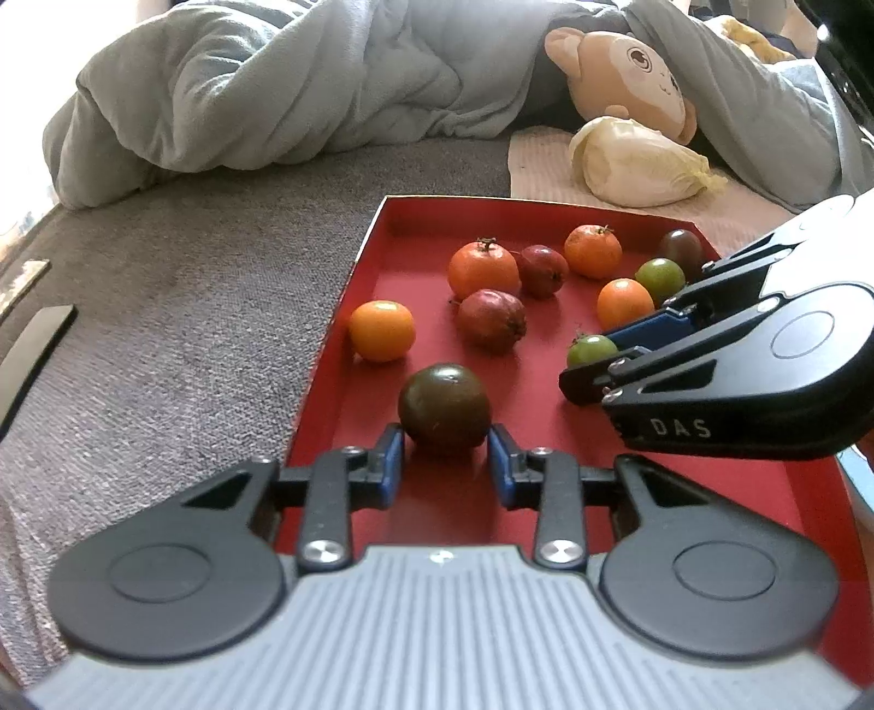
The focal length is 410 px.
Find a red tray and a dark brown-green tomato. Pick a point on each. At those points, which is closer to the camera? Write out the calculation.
Red tray: at (383, 273), depth ~ 25.6 cm
Dark brown-green tomato: at (444, 407), depth ~ 14.2 cm
Compare the depths: 14.2 < 25.6
Closer to the camera: dark brown-green tomato
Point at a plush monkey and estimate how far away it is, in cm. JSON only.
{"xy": [629, 71], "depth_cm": 35.7}
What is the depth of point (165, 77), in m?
0.295
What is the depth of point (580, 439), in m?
0.174
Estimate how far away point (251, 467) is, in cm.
8.7
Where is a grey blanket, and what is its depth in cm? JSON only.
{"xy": [263, 93], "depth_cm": 29.8}
